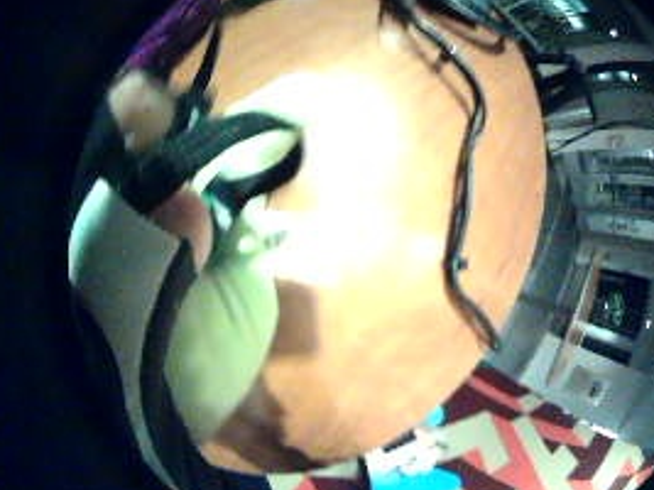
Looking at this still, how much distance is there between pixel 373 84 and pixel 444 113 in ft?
0.160

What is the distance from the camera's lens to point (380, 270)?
98 millimetres

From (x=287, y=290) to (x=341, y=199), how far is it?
49 millimetres

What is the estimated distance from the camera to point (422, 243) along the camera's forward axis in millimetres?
98

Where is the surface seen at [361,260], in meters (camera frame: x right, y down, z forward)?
(0.016, 0.008, 0.096)

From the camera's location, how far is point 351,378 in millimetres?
104

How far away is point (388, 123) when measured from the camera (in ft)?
0.284

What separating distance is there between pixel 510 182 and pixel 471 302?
3.89 inches

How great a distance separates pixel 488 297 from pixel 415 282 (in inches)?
2.87

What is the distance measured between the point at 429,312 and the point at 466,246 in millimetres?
48

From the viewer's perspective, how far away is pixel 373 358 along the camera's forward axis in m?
0.104

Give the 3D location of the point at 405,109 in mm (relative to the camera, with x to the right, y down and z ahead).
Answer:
(38, -75, 87)

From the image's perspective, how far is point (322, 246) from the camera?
9.3 centimetres

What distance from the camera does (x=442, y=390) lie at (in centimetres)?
12.1

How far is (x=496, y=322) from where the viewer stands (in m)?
0.118

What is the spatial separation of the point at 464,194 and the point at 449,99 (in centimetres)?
6.8

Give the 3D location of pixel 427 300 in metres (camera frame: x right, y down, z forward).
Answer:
(0.057, 0.034, 0.105)

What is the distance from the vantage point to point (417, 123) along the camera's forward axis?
0.294ft
